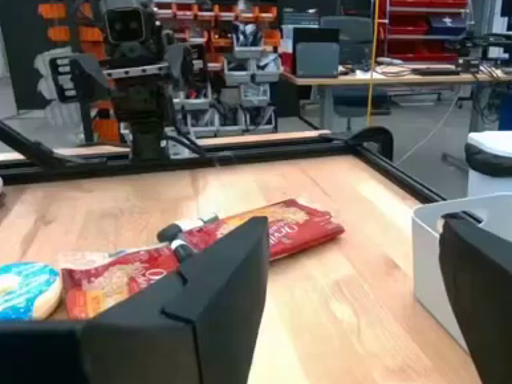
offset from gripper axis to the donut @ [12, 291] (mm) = 255 to the left, 167 down
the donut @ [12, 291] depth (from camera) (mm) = 350
